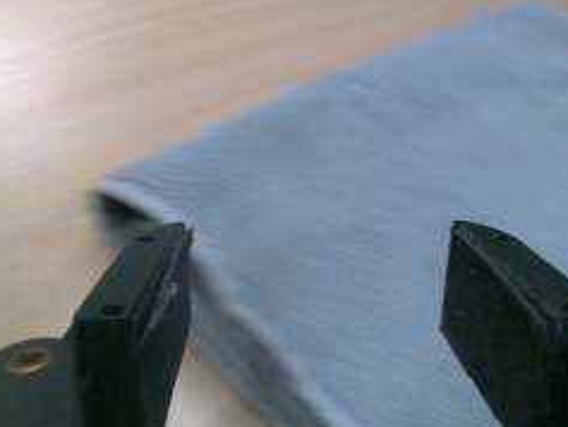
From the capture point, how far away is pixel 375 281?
0.704 feet

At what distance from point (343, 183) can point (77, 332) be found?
193 millimetres

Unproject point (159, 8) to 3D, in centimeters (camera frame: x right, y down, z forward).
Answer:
(-7.5, -12.3, 31.4)

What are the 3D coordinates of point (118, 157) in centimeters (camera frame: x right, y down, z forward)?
(-7.2, -2.4, 22.4)

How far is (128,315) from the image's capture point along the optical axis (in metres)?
0.068

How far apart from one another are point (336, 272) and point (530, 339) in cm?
14.0

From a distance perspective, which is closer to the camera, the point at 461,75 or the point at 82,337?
the point at 82,337

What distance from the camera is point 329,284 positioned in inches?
8.16

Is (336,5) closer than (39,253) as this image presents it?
No

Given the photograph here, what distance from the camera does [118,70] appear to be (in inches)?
10.38

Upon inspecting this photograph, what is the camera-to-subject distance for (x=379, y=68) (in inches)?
12.95

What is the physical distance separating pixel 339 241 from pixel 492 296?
140 mm

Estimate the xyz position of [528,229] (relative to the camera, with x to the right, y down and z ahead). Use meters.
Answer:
(0.123, 0.008, 0.265)

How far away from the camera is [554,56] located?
1.359 ft

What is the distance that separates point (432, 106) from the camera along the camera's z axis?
317 mm

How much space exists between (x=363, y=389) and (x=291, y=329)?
3.3cm

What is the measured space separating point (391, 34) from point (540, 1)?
0.214 meters

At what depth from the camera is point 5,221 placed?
0.188 m

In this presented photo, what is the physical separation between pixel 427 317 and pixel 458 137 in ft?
0.435

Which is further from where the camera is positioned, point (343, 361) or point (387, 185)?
point (387, 185)

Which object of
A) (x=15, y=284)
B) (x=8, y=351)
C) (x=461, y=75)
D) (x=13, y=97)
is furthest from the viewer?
(x=461, y=75)

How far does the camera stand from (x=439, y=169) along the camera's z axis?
0.277 m

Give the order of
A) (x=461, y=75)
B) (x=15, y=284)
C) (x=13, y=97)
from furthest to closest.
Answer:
1. (x=461, y=75)
2. (x=13, y=97)
3. (x=15, y=284)
